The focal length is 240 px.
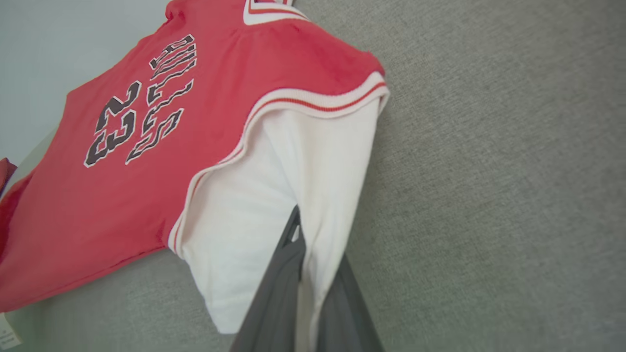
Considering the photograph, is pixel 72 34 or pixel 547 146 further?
pixel 72 34

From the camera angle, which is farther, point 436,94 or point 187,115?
point 187,115

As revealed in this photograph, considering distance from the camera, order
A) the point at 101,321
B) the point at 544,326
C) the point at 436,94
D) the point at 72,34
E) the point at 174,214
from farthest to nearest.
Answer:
the point at 72,34 → the point at 101,321 → the point at 174,214 → the point at 436,94 → the point at 544,326

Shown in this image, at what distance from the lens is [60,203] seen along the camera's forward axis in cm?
23.9

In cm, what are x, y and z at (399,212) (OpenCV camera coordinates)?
(4.2, 1.8, 11.6)

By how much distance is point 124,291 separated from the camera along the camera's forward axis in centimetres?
17.7

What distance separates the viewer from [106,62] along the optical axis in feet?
1.754

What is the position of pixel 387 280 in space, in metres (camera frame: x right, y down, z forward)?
(0.034, 0.048, 0.109)

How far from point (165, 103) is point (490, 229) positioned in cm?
24.6

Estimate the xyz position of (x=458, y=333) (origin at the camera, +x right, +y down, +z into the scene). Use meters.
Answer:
(0.059, 0.063, 0.094)

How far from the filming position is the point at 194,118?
18.0cm

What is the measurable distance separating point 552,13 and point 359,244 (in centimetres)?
16.0

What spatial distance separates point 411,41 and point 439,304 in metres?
0.144

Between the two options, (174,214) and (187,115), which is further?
(187,115)

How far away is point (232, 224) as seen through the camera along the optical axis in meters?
0.134

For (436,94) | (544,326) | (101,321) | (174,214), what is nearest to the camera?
(544,326)

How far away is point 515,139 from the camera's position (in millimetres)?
108

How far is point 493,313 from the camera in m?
0.094

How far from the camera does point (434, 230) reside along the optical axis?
0.108 meters

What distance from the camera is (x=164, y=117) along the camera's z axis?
0.202 meters

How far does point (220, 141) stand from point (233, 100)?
0.030 m

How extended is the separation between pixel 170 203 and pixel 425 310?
0.159 metres

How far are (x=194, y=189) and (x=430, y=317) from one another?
0.139 m
